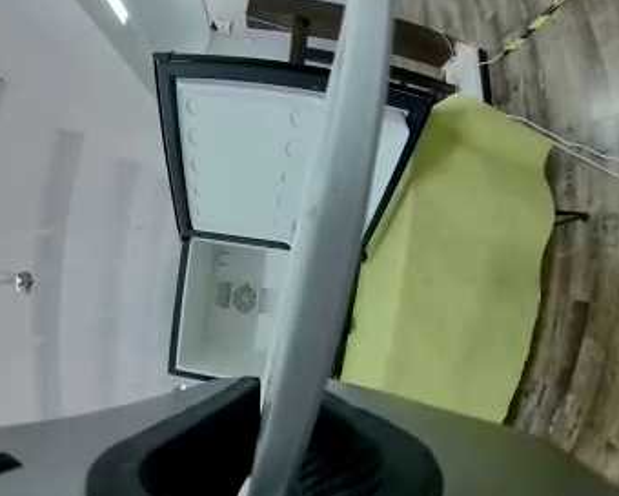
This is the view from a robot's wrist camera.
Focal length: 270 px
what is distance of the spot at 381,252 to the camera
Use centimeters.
Approx. 61.8 cm.

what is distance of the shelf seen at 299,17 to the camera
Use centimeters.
Approx. 118.5 cm.

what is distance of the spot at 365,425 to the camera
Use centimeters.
Approx. 7.0 cm.

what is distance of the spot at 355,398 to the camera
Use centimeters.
Approx. 8.9 cm.

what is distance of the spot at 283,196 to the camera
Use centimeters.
Approx. 55.2 cm.

